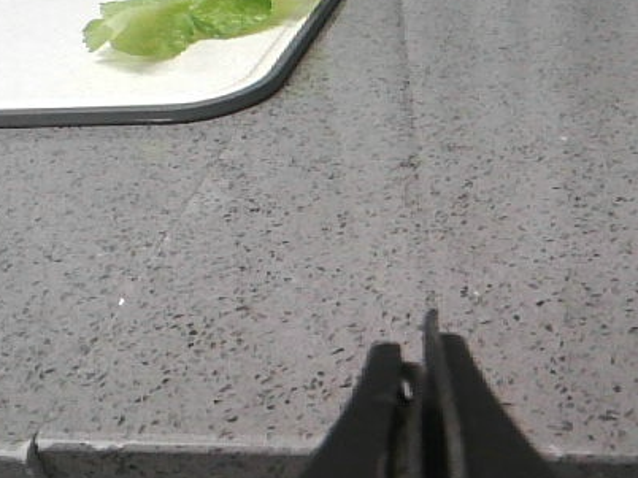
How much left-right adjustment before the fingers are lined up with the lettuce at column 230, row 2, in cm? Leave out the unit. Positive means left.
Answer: 10.8
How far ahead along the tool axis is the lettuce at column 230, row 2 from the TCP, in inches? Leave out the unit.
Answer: 14.6
